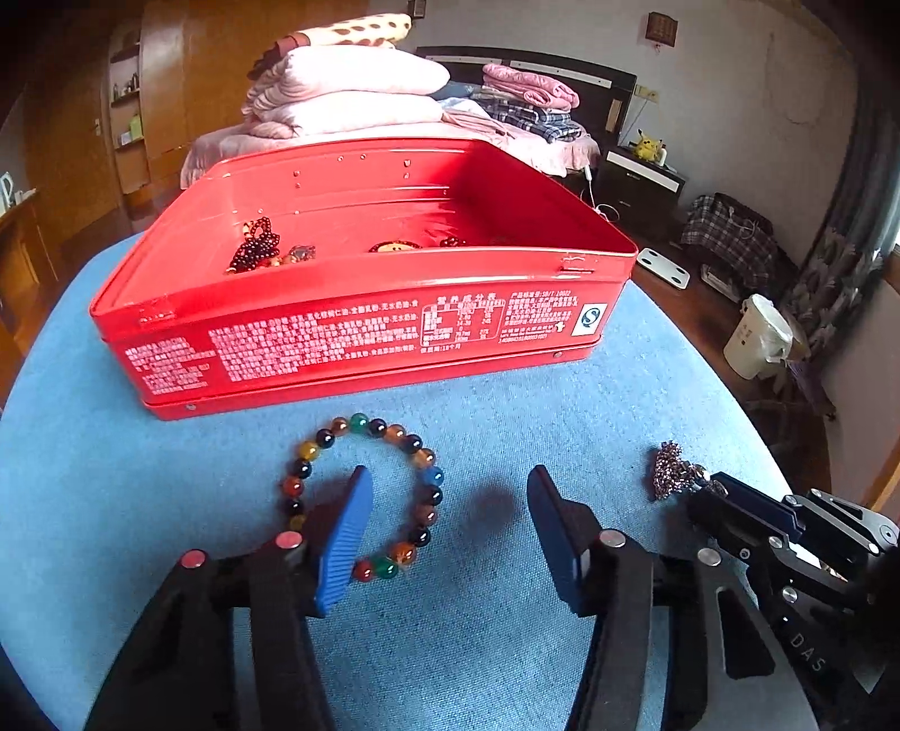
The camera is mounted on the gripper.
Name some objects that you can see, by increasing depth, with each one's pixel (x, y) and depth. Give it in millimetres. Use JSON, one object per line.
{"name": "colorful beaded bracelet", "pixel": [402, 554], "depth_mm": 104}
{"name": "red metal box", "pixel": [434, 259], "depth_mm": 112}
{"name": "folded pink quilt", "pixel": [337, 111], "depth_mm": 777}
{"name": "plaid cloth", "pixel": [553, 126], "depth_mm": 1268}
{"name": "yellow plush toy", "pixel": [648, 149], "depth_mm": 1399}
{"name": "black nightstand", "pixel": [645, 196], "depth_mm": 1543}

